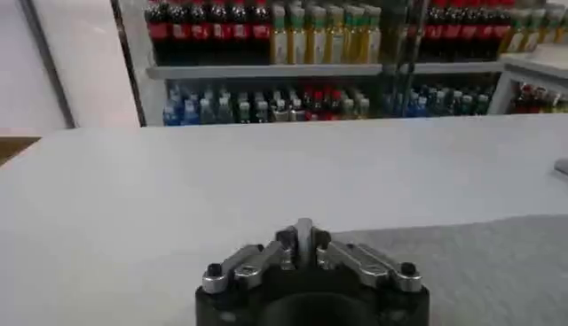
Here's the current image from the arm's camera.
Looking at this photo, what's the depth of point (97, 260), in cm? about 20.6 centimeters
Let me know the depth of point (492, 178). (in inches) about 12.3 inches
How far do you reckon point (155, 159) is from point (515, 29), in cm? about 149.0 centimeters
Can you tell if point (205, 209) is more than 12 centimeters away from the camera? yes
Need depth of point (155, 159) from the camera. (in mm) about 334 millimeters
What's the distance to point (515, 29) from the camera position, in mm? about 1189 millimeters
